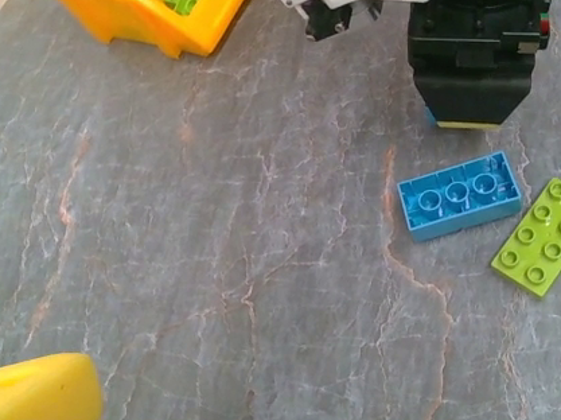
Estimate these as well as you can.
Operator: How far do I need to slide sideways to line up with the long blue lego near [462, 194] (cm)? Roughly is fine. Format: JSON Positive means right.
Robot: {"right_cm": 6}
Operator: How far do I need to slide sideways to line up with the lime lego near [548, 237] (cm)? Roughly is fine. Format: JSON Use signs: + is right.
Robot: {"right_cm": 10}
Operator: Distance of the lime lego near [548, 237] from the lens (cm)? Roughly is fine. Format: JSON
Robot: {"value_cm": 29}
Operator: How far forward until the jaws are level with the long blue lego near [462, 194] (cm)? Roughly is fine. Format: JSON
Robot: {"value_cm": 21}
